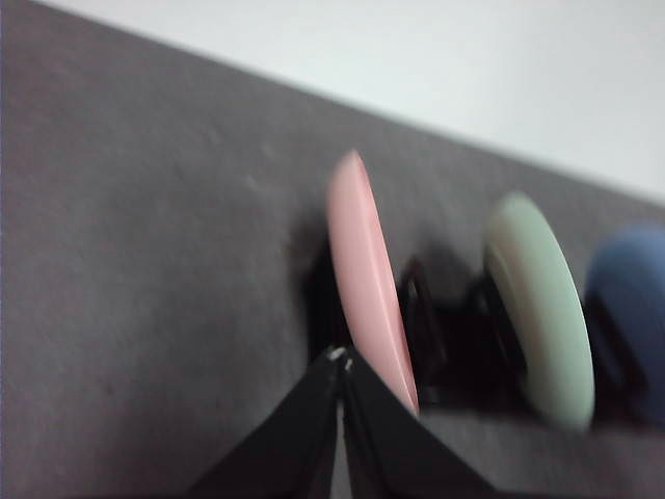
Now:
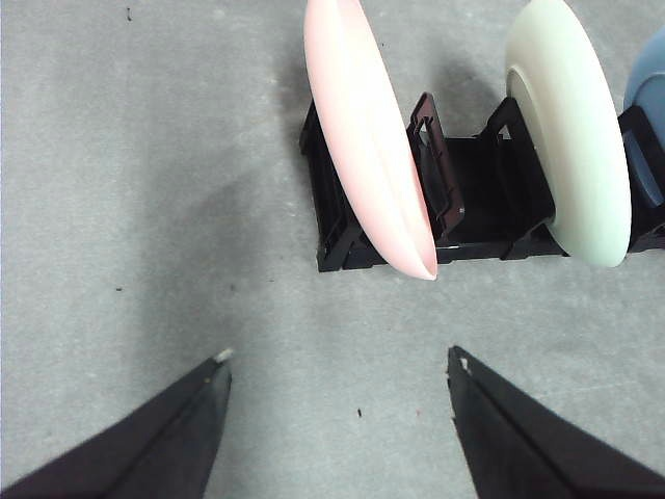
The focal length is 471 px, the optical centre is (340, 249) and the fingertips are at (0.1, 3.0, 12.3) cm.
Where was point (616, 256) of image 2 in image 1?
[583, 412]
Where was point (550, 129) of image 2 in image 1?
[521, 296]
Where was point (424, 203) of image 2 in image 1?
[407, 348]
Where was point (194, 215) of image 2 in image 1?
[198, 335]
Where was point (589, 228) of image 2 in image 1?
[558, 382]
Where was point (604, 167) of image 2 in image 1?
[569, 333]
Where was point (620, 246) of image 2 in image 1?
[586, 404]
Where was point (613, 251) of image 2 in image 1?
[580, 406]
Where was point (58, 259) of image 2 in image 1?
[61, 353]
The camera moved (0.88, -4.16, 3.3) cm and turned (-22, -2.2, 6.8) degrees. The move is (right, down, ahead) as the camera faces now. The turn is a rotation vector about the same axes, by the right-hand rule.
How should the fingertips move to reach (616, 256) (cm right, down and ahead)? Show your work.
Same point in image 1: (583, 412)
Lens distortion: small
Without the rotation = (583, 412) rotated by (22, 2.2, -6.8) degrees = (602, 197)
Parallax in y = 197 − 256 = -59 px
Pixels from centre = 197 − 249 = -52 px
Depth = (focal length × move down − pixels from centre × move ahead) / parallax = (471 × (-4.16) − (-52) × 3.3) / (-59) = (-1959.36 − (-171.6)) / (-59) = -1787.76 / (-59) = 30.3 cm
Right of the camera ≈ 17.6 cm
Down from the camera ≈ 0.4 cm
Offset = (right, down, depth) − fingertips = (17.6, 0.4, 30.3) − (0.1, 3.0, 12.3) = (17.5, -2.6, 18.0) cm
If I closed now, would that point be between the fingertips? no
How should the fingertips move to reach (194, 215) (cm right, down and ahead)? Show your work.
Same point in image 1: (198, 335)
Lens distortion: small
Without the rotation = (198, 335) rotated by (22, 2.2, -6.8) degrees = (218, 167)
Parallax in y = 167 − 215 = -48 px
Pixels from centre = 167 − 249 = -82 px
Depth = (focal length × move down − pixels from centre × move ahead) / parallax = (471 × (-4.16) − (-82) × 3.3) / (-48) = (-1959.36 − (-270.6)) / (-48) = -1688.76 / (-48) = 35.2 cm
Right of the camera = (x − centre x) × depth / focal length = (194 − 340) × 35.2 / 471 = -10.9 cm
Down from the camera = (y − centre y) × depth / focal length = (215 − 249) × 35.2 / 471 = -2.5 cm
Offset = (right, down, depth) − fingertips = (-10.9, -2.5, 35.2) − (0.1, 3.0, 12.3) = (-11.0, -5.5, 22.9) cm
If I closed now, would that point be between the fingertips? no
